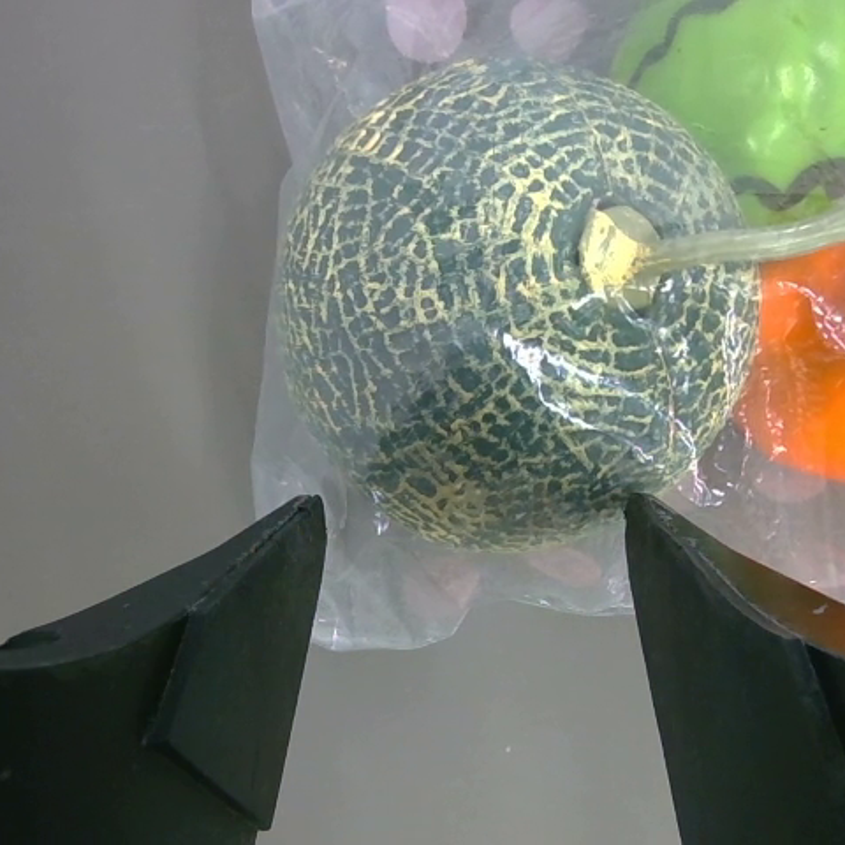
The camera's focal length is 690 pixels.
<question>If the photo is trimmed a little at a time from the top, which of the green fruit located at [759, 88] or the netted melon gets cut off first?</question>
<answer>the green fruit</answer>
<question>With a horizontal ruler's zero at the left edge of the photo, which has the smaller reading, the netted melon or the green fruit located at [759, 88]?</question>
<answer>the netted melon</answer>
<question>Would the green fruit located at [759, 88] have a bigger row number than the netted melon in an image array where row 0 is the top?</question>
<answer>no</answer>
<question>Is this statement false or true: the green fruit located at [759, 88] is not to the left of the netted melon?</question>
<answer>true</answer>
